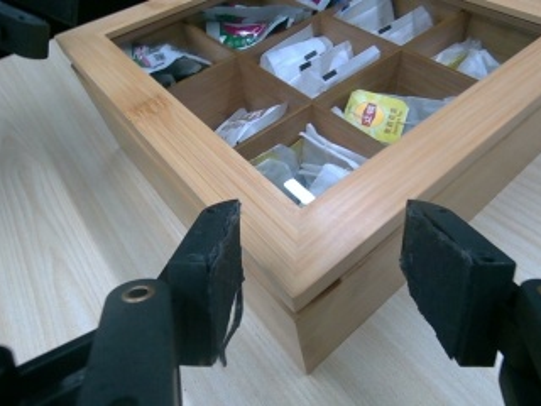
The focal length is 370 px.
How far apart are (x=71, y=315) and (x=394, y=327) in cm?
18.0

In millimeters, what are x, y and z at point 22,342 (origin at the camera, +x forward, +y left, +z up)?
(210, 137, -77)

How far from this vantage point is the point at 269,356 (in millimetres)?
186

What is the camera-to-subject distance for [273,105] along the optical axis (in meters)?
0.22

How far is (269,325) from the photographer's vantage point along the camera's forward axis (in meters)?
0.18

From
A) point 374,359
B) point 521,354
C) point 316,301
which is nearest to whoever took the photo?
point 521,354

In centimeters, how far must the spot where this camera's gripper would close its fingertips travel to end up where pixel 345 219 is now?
1.3

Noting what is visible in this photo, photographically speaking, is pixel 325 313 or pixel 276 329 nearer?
pixel 325 313

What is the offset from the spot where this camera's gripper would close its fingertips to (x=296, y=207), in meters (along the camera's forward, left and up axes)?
(0.013, 0.006, 0.005)

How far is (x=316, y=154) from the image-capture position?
0.600ft

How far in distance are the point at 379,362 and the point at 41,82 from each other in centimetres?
40.7

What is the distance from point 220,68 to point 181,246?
171 millimetres

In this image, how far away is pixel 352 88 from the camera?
0.653 ft

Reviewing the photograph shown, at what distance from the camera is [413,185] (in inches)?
4.94

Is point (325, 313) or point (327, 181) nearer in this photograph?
point (325, 313)

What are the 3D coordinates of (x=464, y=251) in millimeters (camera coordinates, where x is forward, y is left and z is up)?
(68, -37, -9)

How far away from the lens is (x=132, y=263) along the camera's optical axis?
232mm

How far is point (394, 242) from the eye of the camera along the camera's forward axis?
0.449 feet

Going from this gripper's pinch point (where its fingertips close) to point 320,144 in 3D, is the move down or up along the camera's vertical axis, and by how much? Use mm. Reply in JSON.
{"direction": "up", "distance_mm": 35}

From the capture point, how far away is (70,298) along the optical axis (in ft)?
0.73

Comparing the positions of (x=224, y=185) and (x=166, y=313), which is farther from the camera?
(x=224, y=185)

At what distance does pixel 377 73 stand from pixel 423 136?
0.08 m

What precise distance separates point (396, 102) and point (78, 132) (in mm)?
265

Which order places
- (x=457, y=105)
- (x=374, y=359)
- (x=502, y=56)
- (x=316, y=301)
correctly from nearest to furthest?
(x=316, y=301) → (x=457, y=105) → (x=374, y=359) → (x=502, y=56)

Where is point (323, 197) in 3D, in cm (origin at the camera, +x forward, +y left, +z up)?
(12.7, -1.9, 0.2)

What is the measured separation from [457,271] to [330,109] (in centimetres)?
14.0

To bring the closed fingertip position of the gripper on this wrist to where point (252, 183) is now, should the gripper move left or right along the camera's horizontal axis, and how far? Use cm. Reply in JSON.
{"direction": "left", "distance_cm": 2.1}
